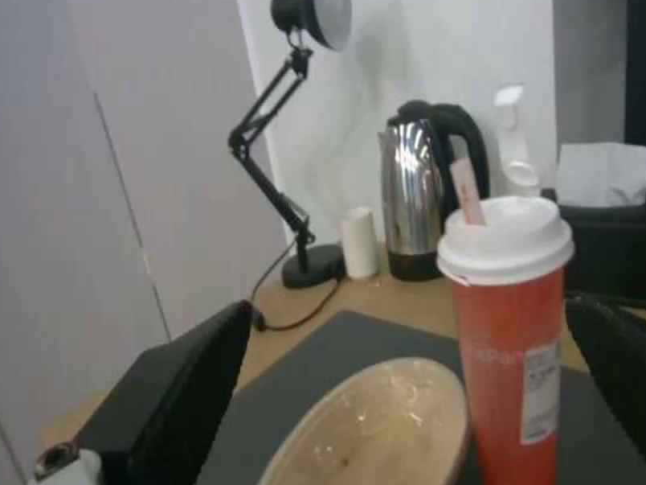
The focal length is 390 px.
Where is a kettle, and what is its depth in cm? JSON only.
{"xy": [419, 197], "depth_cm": 69.0}
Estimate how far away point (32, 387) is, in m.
1.001
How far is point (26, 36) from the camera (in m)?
0.904
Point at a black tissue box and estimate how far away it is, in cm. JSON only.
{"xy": [628, 260], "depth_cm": 50.9}
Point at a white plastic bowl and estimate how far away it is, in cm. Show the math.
Location: (363, 474)
Opposite edges: (273, 458), (465, 450)
Apparent size = sqrt((465 - 273)**2 + (458 - 450)**2) = 192 px
Physical size ~ 16.0 cm
Depth = focal length * physical size / apparent size = 390 * 16.0 / 192 = 32.5 cm
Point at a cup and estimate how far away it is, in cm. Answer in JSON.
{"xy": [502, 264], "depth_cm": 23.4}
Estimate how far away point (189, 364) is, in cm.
8.8
